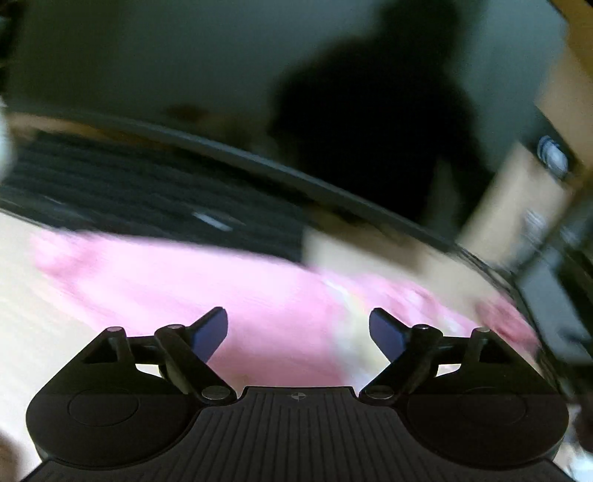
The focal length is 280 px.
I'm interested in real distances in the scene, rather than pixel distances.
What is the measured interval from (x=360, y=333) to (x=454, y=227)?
0.165 m

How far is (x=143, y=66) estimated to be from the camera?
189 millimetres

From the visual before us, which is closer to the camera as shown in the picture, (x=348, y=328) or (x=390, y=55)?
(x=390, y=55)

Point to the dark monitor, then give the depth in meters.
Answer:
(185,63), 0.194 meters

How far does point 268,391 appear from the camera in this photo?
0.061 metres

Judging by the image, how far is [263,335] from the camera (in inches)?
9.53

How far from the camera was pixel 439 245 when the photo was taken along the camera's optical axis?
1.001 ft

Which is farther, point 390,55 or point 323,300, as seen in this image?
point 323,300

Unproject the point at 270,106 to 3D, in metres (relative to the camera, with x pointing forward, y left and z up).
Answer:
(0.224, 0.026, 0.124)

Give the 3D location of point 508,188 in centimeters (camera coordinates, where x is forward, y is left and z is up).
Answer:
(44.6, -43.6, 11.9)

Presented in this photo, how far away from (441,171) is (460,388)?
254 mm

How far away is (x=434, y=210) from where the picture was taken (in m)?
0.281

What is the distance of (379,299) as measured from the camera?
34.1cm

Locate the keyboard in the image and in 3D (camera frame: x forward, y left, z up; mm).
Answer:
(122, 193), at (229, 173, 51)

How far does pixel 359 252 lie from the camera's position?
399 mm

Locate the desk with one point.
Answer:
(41,326)

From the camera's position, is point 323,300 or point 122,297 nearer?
point 122,297

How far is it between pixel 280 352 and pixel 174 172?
0.210 metres

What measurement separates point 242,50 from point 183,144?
106mm

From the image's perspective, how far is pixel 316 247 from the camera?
14.44 inches
